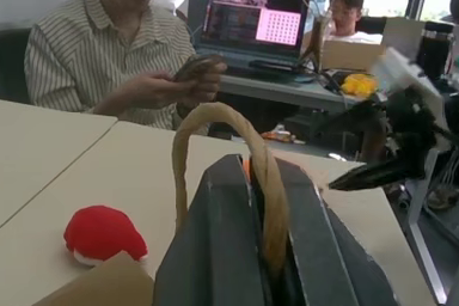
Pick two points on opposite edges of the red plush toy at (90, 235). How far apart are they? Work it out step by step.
Real size ~ 6.7 cm
Edges: (65, 238), (136, 231)
Size in the image = sqrt((136 - 65)**2 + (238 - 231)**2) = 71 px
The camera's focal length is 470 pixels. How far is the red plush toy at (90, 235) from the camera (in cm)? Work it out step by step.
Distance = focal length * real size / size in the image = 470 * 6.7 / 71 = 44.4 cm
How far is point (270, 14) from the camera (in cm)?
127.4
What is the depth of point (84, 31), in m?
0.958
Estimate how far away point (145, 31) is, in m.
1.002
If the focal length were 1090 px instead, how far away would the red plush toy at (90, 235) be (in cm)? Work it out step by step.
Distance = focal length * real size / size in the image = 1090 * 6.7 / 71 = 102.9 cm
